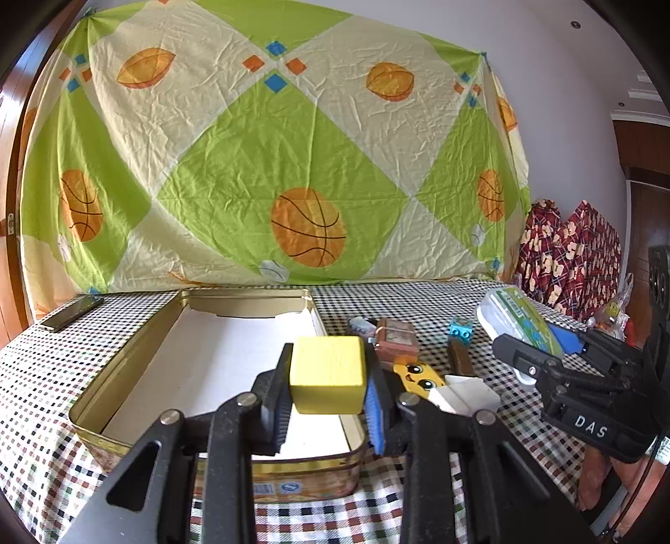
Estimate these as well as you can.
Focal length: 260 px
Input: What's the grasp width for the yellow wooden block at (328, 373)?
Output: 0.030 m
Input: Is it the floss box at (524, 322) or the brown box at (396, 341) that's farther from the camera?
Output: the brown box
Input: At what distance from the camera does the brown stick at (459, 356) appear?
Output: 0.250 m
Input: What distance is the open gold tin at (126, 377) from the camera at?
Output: 0.170 m
